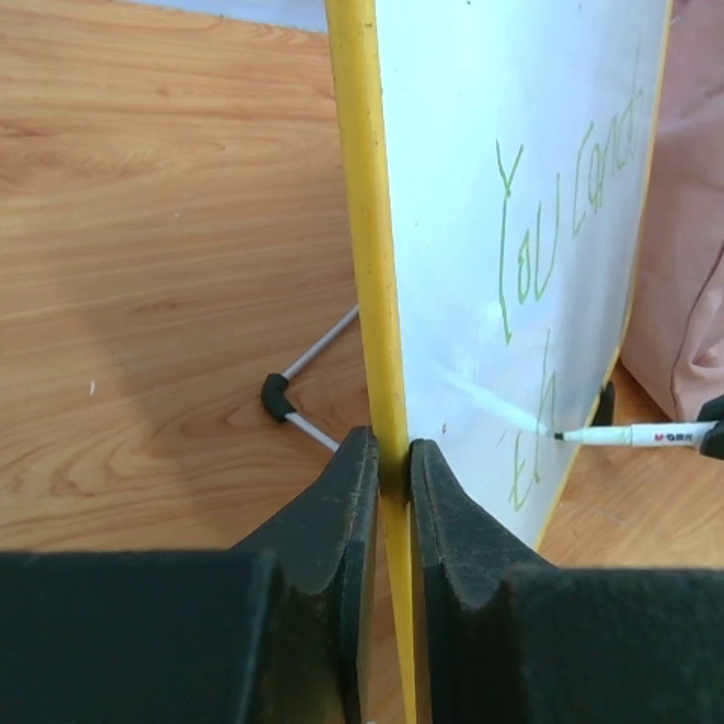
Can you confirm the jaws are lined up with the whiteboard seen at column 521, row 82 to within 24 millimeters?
Nope
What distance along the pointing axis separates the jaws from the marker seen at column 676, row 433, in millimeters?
76 millimeters forward.
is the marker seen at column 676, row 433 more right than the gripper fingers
Yep
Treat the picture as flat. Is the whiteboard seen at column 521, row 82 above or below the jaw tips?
The whiteboard seen at column 521, row 82 appears above the jaw tips in the picture.
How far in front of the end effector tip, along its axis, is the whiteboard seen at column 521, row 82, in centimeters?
Something like 7.7 centimeters.
